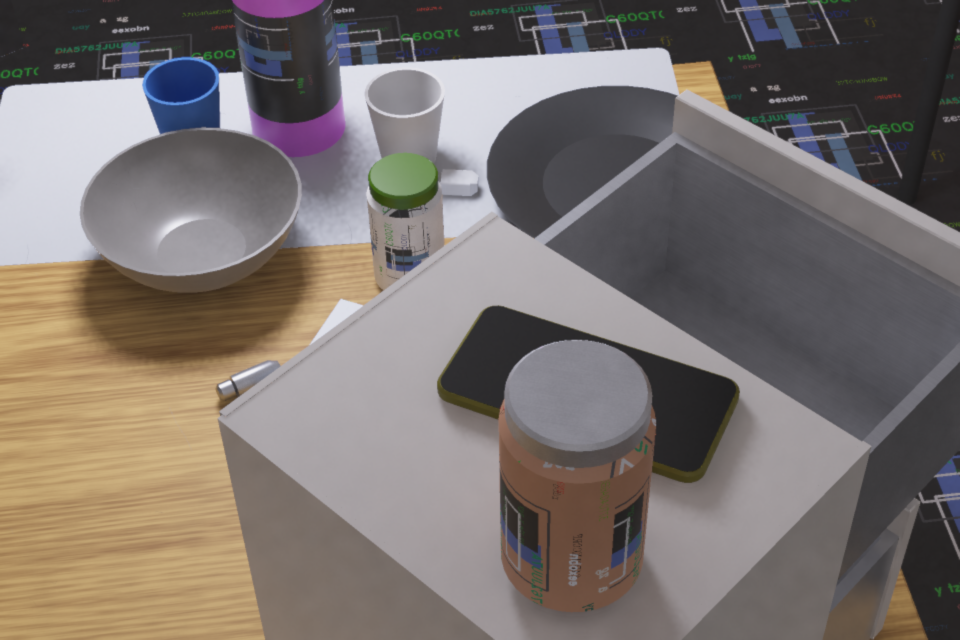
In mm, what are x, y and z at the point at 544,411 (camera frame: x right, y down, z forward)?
(27, 39, 664)

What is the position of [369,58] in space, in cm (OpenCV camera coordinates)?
(-18.2, -43.0, 259.4)

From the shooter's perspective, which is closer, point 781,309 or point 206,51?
point 781,309

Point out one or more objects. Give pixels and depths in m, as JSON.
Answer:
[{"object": "cup", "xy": [406, 100], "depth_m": 1.437}]

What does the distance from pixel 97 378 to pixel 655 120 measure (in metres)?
0.560

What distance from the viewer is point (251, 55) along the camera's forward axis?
1.382 m

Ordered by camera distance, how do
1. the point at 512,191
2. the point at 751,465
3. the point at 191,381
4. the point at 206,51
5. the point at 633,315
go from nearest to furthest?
1. the point at 751,465
2. the point at 633,315
3. the point at 191,381
4. the point at 512,191
5. the point at 206,51

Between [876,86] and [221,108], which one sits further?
[876,86]

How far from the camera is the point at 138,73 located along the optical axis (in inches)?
101.48

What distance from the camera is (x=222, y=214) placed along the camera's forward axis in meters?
1.392

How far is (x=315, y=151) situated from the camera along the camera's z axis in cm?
145.4

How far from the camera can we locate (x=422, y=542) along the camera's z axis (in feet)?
2.524

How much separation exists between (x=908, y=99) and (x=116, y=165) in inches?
59.84

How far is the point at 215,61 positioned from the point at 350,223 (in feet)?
4.247

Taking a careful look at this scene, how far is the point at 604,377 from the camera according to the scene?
0.677 metres

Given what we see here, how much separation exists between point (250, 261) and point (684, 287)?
37.4 cm

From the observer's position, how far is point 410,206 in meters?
1.247

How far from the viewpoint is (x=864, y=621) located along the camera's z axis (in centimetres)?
104.1
